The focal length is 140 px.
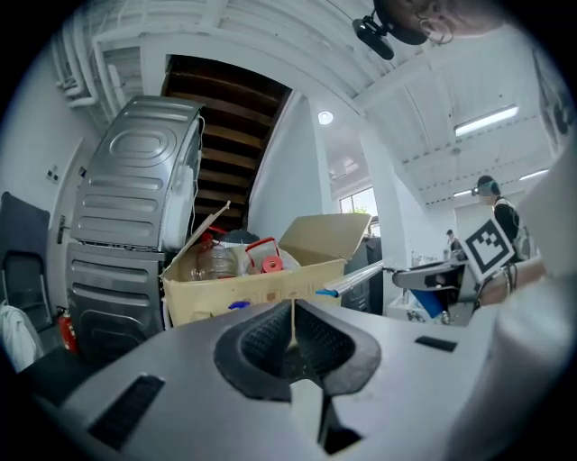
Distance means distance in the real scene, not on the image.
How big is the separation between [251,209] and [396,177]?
2.130 meters

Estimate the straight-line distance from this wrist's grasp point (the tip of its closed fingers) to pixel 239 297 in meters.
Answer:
0.234

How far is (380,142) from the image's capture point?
122.7 cm

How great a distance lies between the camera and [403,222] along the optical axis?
1.042 meters

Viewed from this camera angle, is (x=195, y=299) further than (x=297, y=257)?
No

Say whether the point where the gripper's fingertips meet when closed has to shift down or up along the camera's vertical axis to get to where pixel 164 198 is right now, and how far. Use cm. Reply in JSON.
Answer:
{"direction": "up", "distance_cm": 18.3}

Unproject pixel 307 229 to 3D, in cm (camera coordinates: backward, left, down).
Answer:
(-79.5, -11.1, -0.5)

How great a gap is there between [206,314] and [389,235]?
1.462 metres

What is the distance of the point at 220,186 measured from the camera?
5.739 feet

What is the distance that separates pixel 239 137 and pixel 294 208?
1088mm

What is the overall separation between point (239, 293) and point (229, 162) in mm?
1616

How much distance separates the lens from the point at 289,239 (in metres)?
0.853

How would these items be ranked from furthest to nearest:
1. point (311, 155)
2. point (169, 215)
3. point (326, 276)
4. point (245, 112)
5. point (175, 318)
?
1. point (245, 112)
2. point (311, 155)
3. point (169, 215)
4. point (326, 276)
5. point (175, 318)

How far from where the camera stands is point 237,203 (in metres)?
1.934

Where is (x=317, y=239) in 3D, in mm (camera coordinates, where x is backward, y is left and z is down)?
(-670, -144, 45)

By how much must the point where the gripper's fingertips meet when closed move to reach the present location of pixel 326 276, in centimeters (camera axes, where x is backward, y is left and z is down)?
(-29.9, -11.1, 9.5)

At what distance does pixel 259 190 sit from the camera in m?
1.968

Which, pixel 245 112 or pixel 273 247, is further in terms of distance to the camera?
pixel 245 112

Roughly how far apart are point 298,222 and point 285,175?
0.607m

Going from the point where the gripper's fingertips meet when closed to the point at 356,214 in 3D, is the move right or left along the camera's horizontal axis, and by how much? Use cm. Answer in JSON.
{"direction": "right", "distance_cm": 31.6}

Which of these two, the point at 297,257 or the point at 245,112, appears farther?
the point at 245,112

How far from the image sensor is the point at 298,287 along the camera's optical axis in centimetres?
35.5

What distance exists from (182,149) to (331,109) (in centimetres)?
147.7

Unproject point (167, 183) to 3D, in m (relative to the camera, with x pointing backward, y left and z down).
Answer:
(-0.443, 0.513, -0.198)

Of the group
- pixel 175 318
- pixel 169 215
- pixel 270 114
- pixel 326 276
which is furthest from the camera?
pixel 270 114

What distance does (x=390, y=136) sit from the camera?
1568 millimetres

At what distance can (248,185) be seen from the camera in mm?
1784
